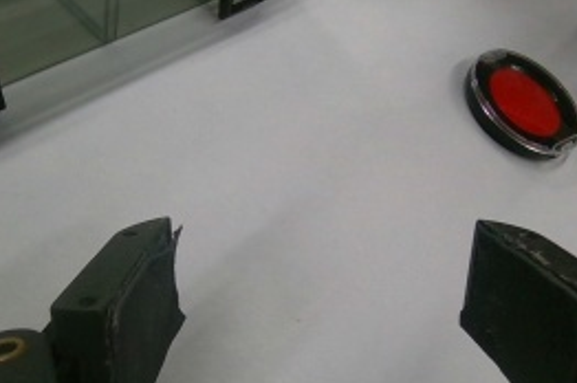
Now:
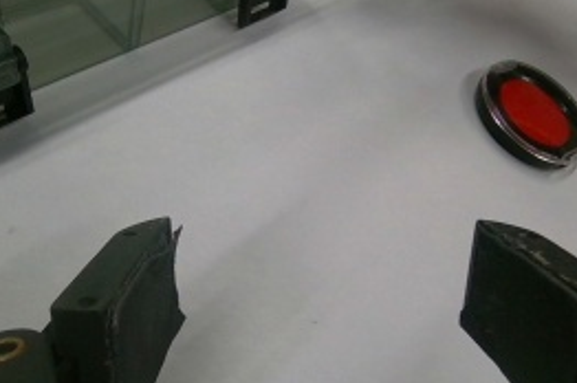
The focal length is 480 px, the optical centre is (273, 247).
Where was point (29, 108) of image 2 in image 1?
[1, 104]
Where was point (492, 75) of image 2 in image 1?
[481, 65]
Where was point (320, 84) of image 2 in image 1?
[305, 76]
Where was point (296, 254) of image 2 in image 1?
[280, 250]
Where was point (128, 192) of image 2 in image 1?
[106, 189]
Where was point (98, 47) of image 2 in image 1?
[73, 40]
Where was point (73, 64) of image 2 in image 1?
[48, 58]
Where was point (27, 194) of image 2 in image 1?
[0, 193]
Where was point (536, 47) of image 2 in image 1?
[526, 36]
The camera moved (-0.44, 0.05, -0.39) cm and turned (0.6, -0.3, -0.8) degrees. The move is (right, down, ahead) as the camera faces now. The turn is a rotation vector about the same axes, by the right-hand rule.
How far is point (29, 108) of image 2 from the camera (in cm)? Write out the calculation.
Match in image 1: (1, 104)
Lens distortion: small
Without the rotation = (1, 104) rotated by (-0.6, 0.3, 0.8) degrees = (7, 106)
Parallax in x = 7 - 29 = -22 px
Pixels from centre = 7 - 273 = -266 px
Depth = (focal length × move right - pixels from centre × move ahead) / parallax = (480 × (-0.44) - (-266) × (-0.39)) / (-22) = (-211.2 - 103.74) / (-22) = -314.94 / (-22) = 14.3 cm
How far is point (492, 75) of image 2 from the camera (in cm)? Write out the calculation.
Match in image 1: (481, 65)
Lens distortion: small
Without the rotation = (481, 65) rotated by (-0.6, 0.3, 0.8) degrees = (486, 73)
Parallax in x = 486 - 492 = -6 px, too small to triangulate
Depth by eye ≈ 22.9 cm
